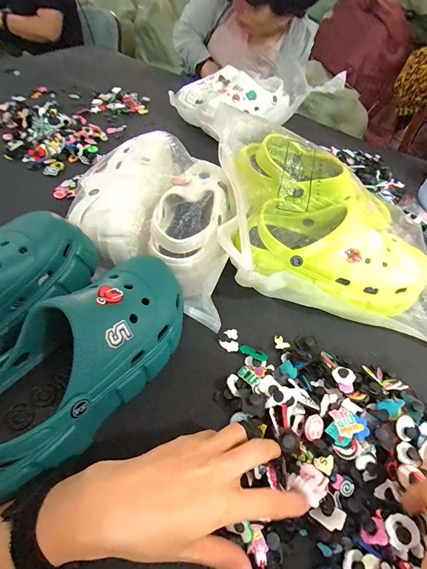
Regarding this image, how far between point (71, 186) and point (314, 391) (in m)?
0.53

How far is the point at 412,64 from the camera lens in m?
0.62

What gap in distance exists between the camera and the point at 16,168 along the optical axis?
0.58 meters

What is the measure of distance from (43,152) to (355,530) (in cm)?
76.2

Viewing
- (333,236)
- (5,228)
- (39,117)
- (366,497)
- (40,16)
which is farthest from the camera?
(40,16)

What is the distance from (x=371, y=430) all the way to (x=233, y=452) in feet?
0.53

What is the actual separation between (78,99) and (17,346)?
0.78 m

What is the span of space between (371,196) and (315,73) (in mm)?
2085

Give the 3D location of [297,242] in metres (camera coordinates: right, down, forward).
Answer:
(0.103, -0.051, 0.360)

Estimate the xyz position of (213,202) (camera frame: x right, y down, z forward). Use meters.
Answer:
(0.000, -0.114, 0.405)

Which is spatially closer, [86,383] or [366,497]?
[86,383]

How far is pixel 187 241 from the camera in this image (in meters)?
0.37

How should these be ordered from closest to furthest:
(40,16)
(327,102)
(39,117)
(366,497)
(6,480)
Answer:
(6,480)
(366,497)
(39,117)
(40,16)
(327,102)

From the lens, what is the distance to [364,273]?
36.8 cm

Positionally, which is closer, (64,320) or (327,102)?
(64,320)

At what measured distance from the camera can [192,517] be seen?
0.663 feet

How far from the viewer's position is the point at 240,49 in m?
0.94

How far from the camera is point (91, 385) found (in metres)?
0.26

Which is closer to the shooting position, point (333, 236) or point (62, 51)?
point (333, 236)

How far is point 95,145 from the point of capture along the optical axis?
64.6 cm

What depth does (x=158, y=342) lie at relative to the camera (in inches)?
12.24

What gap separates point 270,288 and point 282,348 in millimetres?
82

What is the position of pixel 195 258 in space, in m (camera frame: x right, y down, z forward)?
(-0.023, -0.033, 0.377)
